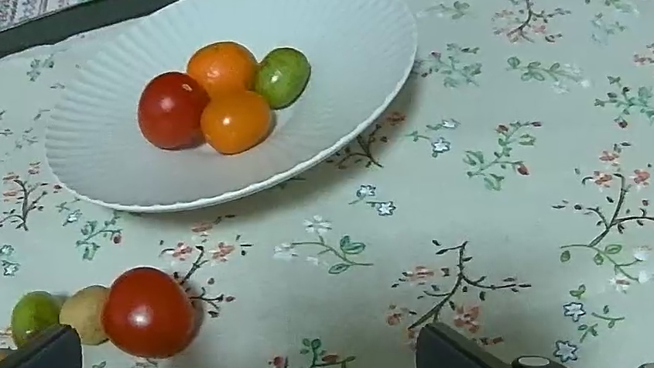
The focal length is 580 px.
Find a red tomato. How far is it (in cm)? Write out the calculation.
Location: (147, 311)
Endpoints: (107, 299), (194, 329)
Size in pixels = √((194 − 107)² + (329 − 299)²) = 92 px
Physical size ≈ 3.7 cm
Depth = focal length × physical size ÷ size in pixels = 580 × 3.7 ÷ 92 = 23.3 cm
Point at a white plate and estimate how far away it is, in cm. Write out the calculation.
Location: (350, 25)
Endpoints: (54, 173), (407, 7)
Size in pixels = √((407 − 54)² + (173 − 7)²) = 390 px
Physical size ≈ 20.4 cm
Depth = focal length × physical size ÷ size in pixels = 580 × 20.4 ÷ 390 = 30.3 cm
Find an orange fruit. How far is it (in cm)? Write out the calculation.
Location: (237, 119)
Endpoints: (202, 133), (271, 110)
Size in pixels = √((271 − 202)² + (133 − 110)²) = 73 px
Physical size ≈ 3.7 cm
Depth = focal length × physical size ÷ size in pixels = 580 × 3.7 ÷ 73 = 29.4 cm
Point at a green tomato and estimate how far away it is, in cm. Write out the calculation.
Location: (285, 70)
Endpoints: (264, 58), (300, 94)
Size in pixels = √((300 − 264)² + (94 − 58)²) = 51 px
Physical size ≈ 2.8 cm
Depth = focal length × physical size ÷ size in pixels = 580 × 2.8 ÷ 51 = 31.8 cm
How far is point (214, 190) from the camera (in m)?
0.26
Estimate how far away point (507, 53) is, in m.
0.31
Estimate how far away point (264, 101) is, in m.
0.29
